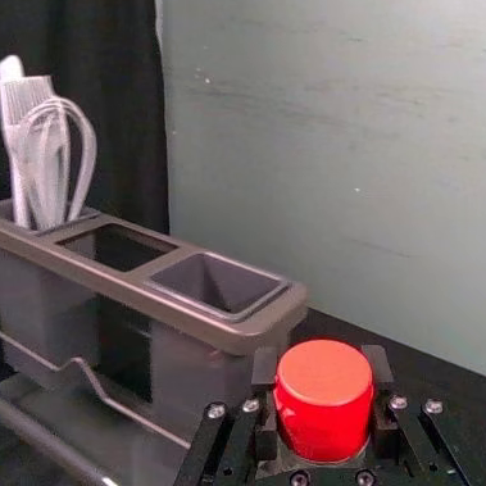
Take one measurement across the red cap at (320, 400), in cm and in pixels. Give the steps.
Real span ~ 2.6 cm
Endpoints: (274, 395), (372, 407)
Span in the image = sqrt((372 - 274)**2 + (407 - 395)**2) = 99 px
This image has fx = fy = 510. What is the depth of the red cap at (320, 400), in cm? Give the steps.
Depth = focal length * real span / span in the image = 510 * 2.6 / 99 = 13.4 cm
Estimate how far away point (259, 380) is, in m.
0.143
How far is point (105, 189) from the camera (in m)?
1.020
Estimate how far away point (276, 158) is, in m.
0.901
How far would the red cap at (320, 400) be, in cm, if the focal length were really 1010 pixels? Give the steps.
Depth = focal length * real span / span in the image = 1010 * 2.6 / 99 = 26.5 cm
